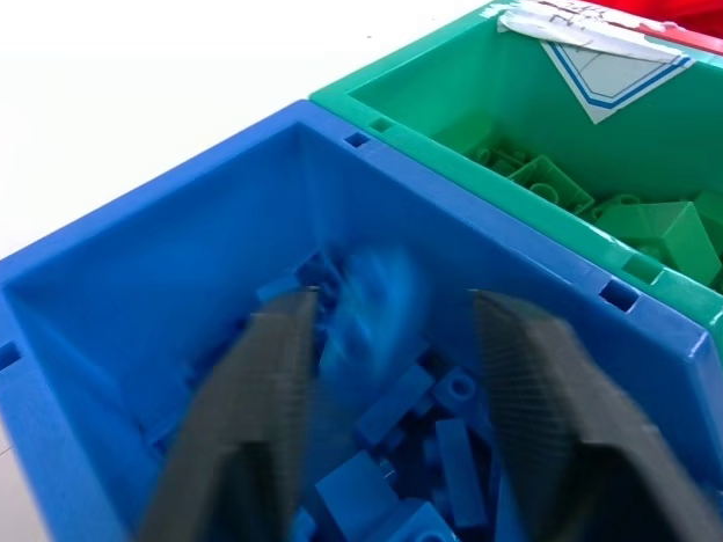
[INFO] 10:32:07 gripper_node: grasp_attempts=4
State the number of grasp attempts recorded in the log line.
The log line records 4 grasp attempts.
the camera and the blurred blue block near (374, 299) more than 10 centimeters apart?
yes
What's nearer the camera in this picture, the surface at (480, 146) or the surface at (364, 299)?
the surface at (364, 299)
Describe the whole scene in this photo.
A blue plastic bin holding blue toy bricks sits beside a green bin holding green bricks, with part of something red at the top right corner. The blurry dark fingers of a gripper reach into the view from the bottom, over the blue bin. The surface behind the bins is bright white.
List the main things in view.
Blue bin, green bin, toy bricks, gripper fingers, torn label
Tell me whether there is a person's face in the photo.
No, there isn't.
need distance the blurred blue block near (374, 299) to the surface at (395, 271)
1.3 centimeters
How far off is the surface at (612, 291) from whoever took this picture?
11.0 centimeters
